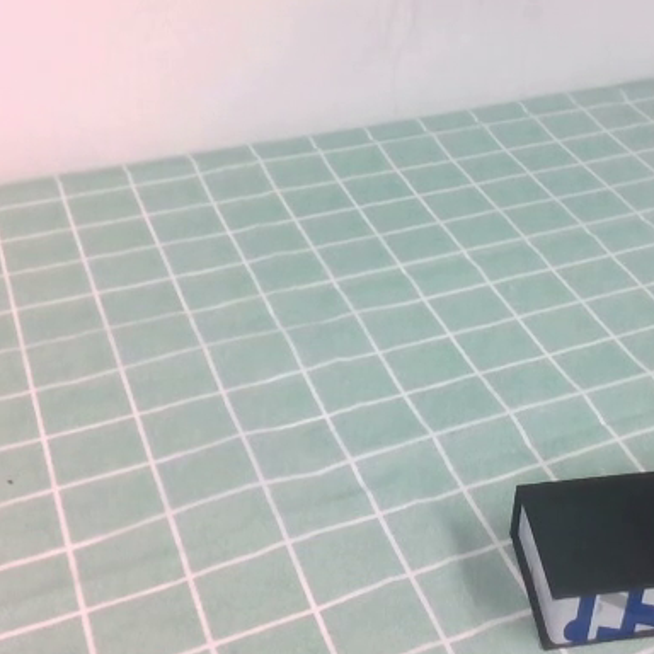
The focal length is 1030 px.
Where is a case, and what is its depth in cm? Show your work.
Position in the image: (641, 549)
Edge pixels: (634, 474), (651, 634)
Size in the image = √((651 - 634)² + (634 - 474)²) = 161 px
Actual size ≈ 7.1 cm
Distance = focal length · actual size / size in the image = 1030 · 7.1 / 161 = 45.4 cm
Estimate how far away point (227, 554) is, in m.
0.510
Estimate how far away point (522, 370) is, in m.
0.624
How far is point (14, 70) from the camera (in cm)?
71.0
